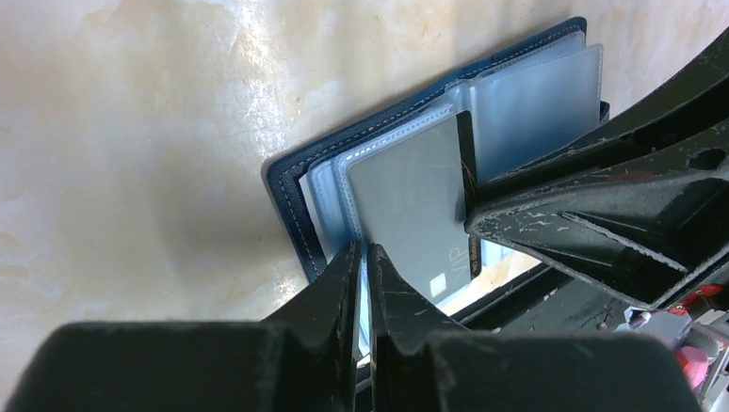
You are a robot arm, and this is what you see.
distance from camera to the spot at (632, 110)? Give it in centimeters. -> 15.6
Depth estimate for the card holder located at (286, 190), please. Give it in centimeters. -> 12.9
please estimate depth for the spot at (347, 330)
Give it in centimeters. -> 7.2
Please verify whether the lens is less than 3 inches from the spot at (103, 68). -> No.
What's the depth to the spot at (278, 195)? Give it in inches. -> 5.1
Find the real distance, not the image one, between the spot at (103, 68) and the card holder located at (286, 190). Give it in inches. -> 2.3
